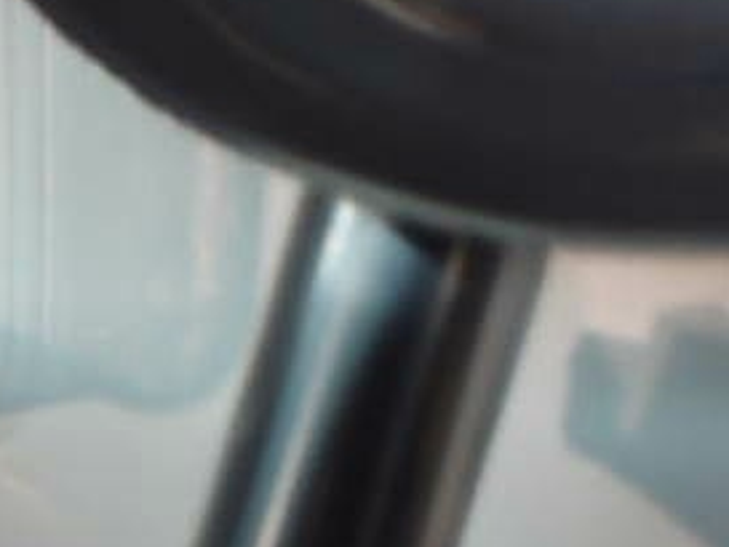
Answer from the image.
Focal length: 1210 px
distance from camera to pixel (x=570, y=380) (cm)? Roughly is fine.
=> Approx. 13 centimeters
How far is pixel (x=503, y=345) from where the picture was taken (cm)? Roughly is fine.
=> Approx. 14 centimeters
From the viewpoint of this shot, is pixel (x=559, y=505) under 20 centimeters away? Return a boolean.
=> True
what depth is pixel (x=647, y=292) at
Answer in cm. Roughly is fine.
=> Approx. 13 centimeters
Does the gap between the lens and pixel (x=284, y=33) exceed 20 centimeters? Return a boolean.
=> False
